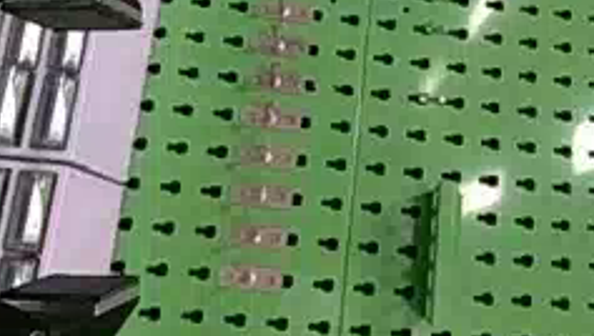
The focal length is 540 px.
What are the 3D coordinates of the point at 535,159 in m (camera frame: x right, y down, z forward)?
(0.315, -0.011, 0.681)

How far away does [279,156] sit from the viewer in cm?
69.7

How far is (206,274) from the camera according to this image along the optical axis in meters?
0.69

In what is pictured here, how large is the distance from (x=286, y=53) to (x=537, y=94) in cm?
34.2

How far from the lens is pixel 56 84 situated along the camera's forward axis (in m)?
0.56

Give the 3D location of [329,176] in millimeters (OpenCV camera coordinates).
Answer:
(43, 11, 689)

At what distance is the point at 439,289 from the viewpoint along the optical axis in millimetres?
594

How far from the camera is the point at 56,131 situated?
54.9cm

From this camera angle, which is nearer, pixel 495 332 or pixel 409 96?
pixel 495 332

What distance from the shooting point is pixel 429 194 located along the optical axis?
67.6cm

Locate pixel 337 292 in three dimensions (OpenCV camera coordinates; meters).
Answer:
(0.051, 0.151, 0.664)

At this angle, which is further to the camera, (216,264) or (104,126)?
(216,264)

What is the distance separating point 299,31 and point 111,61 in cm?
24.0

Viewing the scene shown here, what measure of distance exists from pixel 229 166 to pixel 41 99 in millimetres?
223

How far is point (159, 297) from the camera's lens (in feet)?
2.21

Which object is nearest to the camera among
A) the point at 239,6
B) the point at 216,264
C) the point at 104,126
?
the point at 104,126

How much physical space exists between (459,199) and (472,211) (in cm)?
7.4

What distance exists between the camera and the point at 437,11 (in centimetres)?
72.2

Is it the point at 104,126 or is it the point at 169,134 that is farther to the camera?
the point at 169,134

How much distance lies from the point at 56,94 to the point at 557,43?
61.9cm

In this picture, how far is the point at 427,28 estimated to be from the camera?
2.384ft

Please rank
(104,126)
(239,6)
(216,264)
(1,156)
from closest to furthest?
(1,156)
(104,126)
(216,264)
(239,6)

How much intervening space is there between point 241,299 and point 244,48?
319mm
